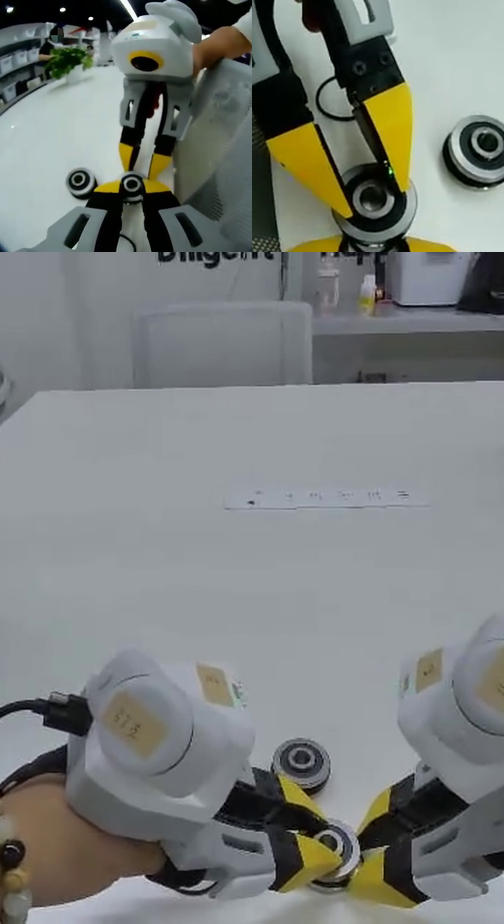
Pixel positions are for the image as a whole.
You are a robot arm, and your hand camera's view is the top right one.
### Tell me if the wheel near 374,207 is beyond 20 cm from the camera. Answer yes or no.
No.

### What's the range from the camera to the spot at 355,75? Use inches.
I'd say 4.1 in.

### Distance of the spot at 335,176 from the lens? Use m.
About 0.107 m.

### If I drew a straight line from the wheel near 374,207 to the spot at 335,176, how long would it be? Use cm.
approx 2.9 cm

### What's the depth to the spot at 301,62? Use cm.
About 20.1 cm from the camera.

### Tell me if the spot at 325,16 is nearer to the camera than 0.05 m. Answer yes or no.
No.

